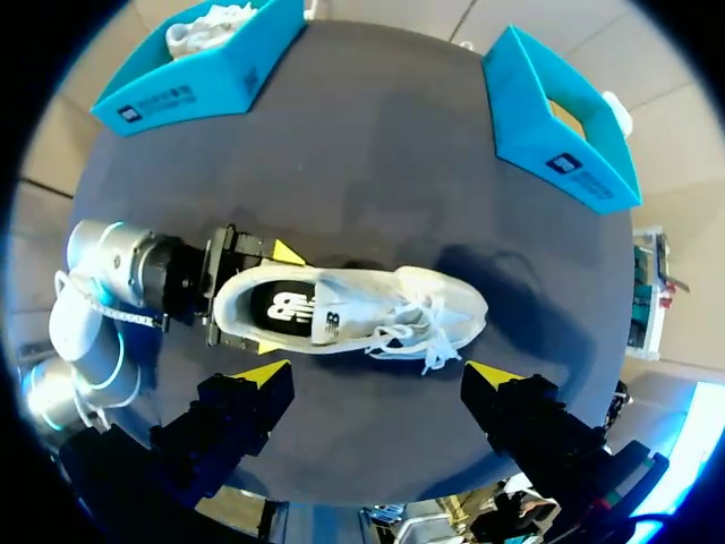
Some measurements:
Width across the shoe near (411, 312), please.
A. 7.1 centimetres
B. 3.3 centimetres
A

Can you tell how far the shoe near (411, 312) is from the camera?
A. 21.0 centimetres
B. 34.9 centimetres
A

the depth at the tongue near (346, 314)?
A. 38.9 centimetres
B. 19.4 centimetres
B

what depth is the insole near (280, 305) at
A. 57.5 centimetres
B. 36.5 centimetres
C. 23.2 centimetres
C

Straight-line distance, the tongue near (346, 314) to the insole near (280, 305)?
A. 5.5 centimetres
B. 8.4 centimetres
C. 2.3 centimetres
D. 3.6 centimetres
B

